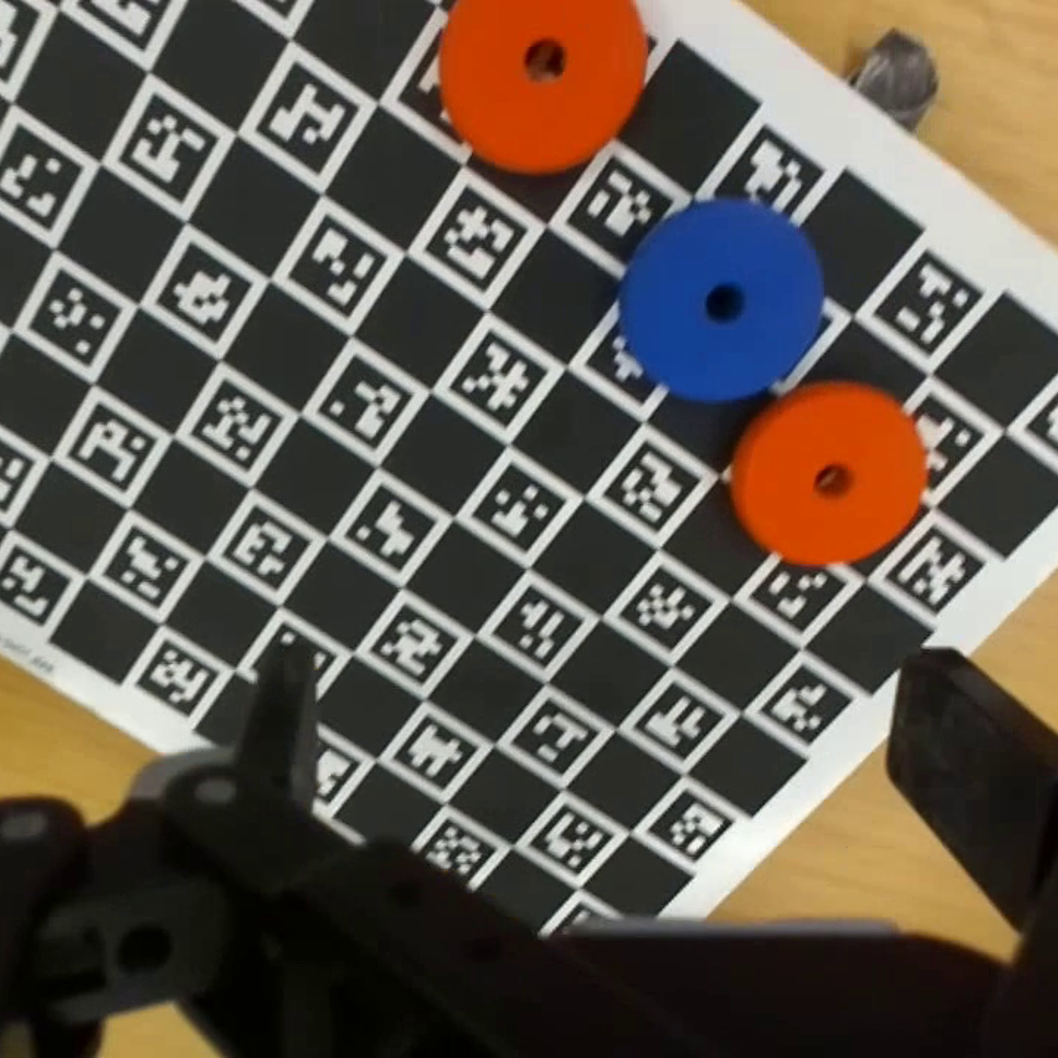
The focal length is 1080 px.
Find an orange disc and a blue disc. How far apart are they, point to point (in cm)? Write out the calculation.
Orange disc: at (506, 94), depth ≈ 19.4 cm
Blue disc: at (681, 301), depth ≈ 20.4 cm
Gap in the image plane ≈ 4.9 cm
Depth gap = 20.4 - 19.4 = 1.0 cm
Distance = √(gap in the image plane² + depth gap²) = √(4.9² + 1.0²) = 5.0 cm
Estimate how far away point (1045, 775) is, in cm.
12.5
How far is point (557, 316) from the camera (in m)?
0.216
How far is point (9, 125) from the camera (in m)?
0.213
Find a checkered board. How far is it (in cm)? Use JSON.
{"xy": [194, 438], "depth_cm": 23.2}
